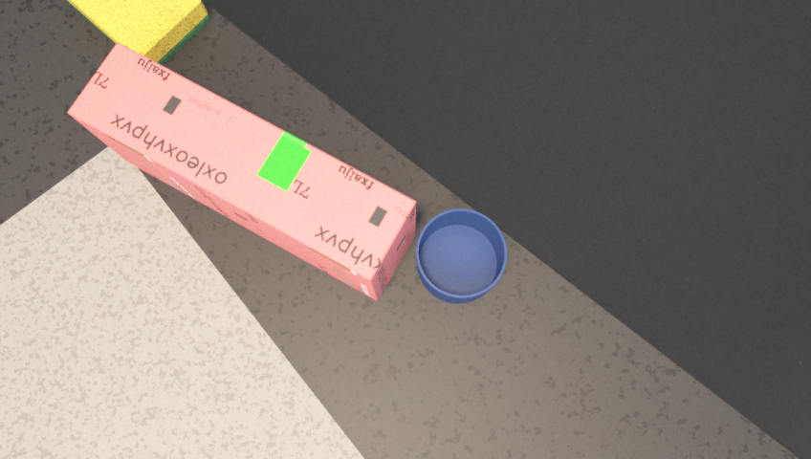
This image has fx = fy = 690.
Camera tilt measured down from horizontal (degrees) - 77 deg
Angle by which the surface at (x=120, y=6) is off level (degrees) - 0 deg
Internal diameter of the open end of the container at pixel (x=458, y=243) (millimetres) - 53 mm
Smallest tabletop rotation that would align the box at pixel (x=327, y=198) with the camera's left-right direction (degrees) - 29 deg
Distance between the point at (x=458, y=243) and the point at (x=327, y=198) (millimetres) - 115 mm
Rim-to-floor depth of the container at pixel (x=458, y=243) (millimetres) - 33 mm
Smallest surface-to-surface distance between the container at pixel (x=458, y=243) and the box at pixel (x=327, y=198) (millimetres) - 6 mm
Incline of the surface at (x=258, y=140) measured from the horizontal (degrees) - 0 deg
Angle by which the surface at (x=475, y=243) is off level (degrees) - 0 deg
